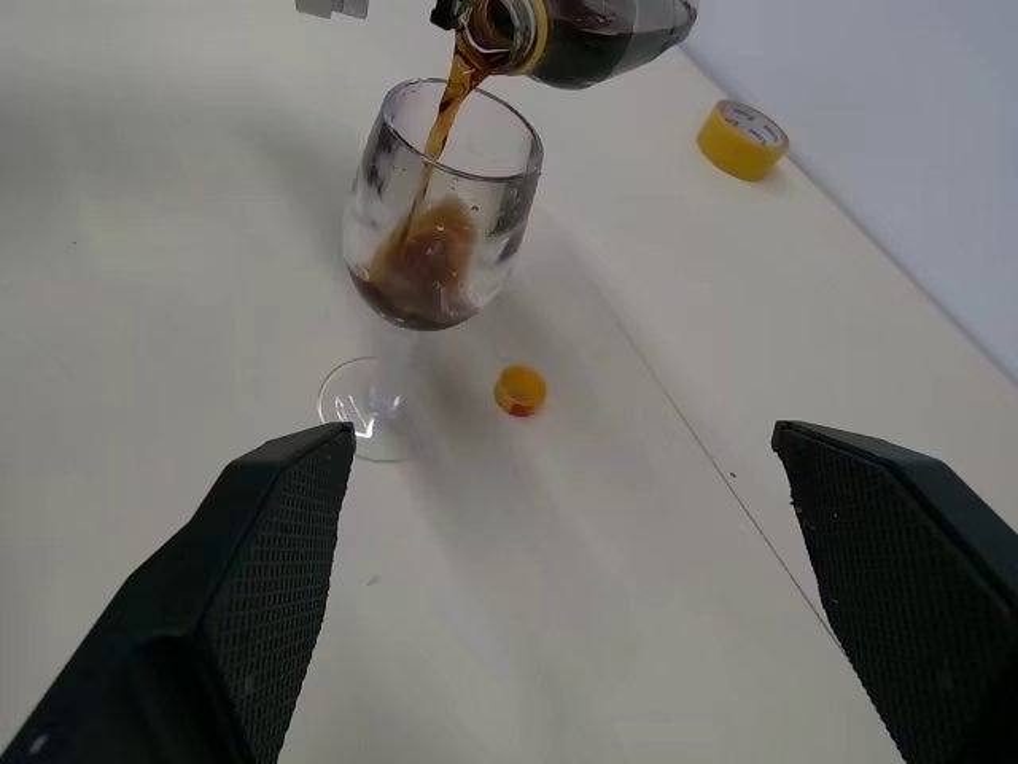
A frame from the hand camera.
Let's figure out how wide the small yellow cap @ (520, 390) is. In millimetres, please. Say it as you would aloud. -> thirty-two millimetres
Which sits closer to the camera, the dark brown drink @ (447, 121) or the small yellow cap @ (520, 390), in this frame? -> the dark brown drink
